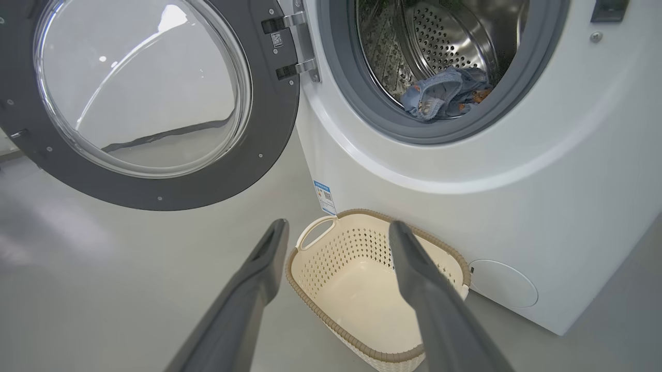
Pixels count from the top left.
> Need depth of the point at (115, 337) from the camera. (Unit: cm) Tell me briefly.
The z-distance from the camera to the point at (115, 337) is 50.7 cm.
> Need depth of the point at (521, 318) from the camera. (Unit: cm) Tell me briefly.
The z-distance from the camera to the point at (521, 318) is 39.9 cm.
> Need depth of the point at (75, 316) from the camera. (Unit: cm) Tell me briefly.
The z-distance from the camera to the point at (75, 316) is 57.2 cm.
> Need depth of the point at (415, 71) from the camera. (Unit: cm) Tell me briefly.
The z-distance from the camera to the point at (415, 71) is 58.3 cm.
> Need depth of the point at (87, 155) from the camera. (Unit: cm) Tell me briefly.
The z-distance from the camera to the point at (87, 155) is 36.7 cm.
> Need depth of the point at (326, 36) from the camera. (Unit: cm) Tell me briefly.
The z-distance from the camera to the point at (326, 36) is 40.8 cm.
